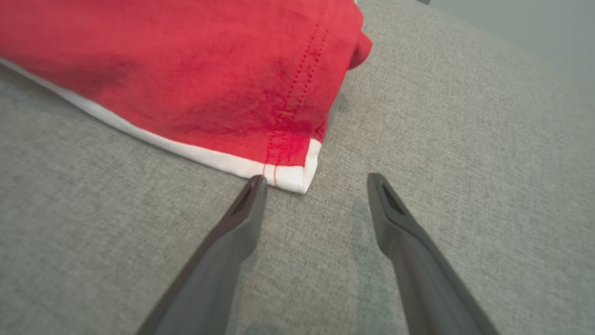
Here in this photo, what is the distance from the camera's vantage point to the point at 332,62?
10.5 centimetres

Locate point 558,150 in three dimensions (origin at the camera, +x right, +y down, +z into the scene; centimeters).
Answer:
(18.0, -1.2, 16.2)

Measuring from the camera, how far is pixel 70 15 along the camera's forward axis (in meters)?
0.098

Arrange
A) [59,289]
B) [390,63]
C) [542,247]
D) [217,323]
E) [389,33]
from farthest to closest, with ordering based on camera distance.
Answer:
[389,33], [390,63], [542,247], [59,289], [217,323]

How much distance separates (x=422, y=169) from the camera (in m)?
0.131

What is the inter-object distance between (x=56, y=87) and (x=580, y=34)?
754 millimetres

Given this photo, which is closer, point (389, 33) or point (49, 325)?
point (49, 325)

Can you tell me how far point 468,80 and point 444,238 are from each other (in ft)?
0.437

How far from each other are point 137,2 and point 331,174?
108mm

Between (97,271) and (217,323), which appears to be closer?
(217,323)

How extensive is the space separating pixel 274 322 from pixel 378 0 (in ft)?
0.900

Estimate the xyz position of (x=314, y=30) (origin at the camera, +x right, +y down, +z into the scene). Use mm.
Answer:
(7, -57, 104)

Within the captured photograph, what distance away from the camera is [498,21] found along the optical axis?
0.479 meters

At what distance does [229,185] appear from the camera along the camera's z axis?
0.367ft

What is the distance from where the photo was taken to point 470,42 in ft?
0.744

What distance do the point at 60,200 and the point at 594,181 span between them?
29.5 cm

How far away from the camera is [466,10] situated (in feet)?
1.605

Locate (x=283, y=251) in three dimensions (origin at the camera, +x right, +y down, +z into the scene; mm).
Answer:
(-5, 33, 102)

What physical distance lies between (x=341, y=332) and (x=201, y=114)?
10.1cm

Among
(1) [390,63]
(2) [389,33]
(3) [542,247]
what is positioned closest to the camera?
(3) [542,247]

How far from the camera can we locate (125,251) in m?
0.096

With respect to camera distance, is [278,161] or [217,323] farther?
[278,161]

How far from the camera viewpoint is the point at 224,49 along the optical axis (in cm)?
10.2
